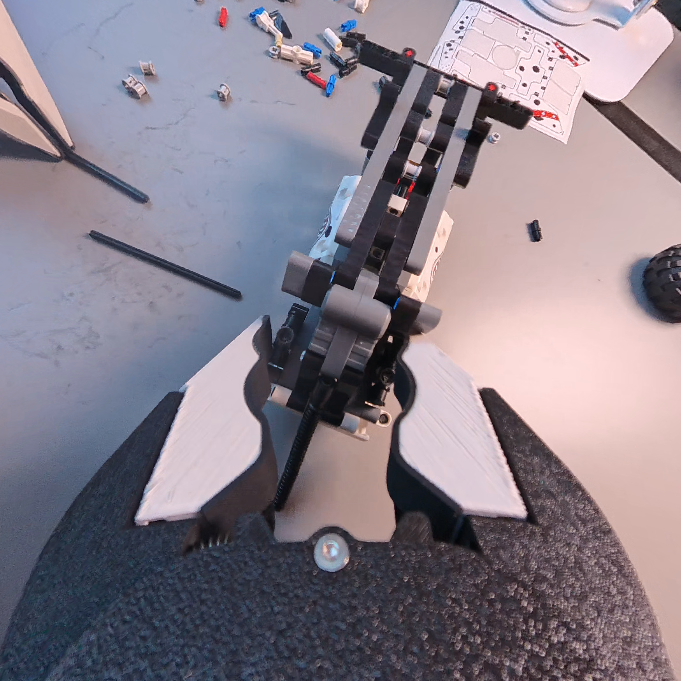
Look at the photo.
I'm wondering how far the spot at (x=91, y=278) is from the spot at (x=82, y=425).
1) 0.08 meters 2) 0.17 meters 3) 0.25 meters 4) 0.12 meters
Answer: 1
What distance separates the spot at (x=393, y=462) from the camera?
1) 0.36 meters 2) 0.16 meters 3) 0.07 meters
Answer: 3
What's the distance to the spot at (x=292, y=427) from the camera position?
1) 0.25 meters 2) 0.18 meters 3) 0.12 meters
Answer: 2
